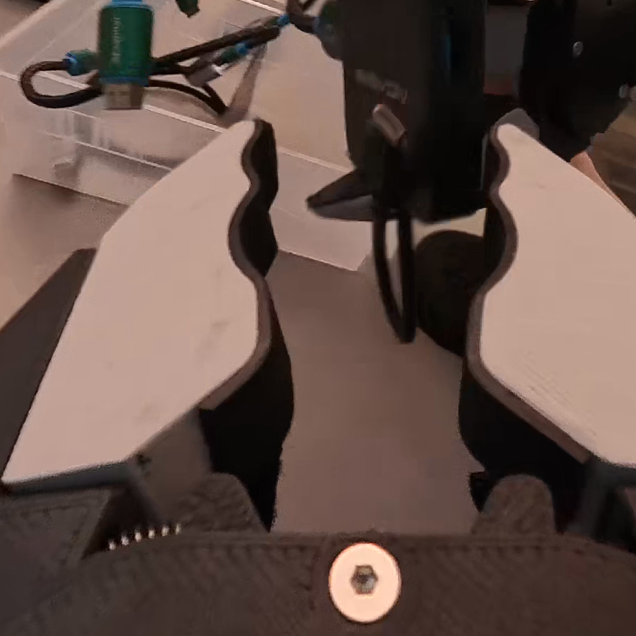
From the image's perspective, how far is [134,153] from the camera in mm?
413

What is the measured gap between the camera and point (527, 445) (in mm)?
71

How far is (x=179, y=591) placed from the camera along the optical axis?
2.29 inches

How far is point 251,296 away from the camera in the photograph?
86 millimetres

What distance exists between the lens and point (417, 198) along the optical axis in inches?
5.39

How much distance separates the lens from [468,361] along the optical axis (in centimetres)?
7.6

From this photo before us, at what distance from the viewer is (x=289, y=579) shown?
58mm
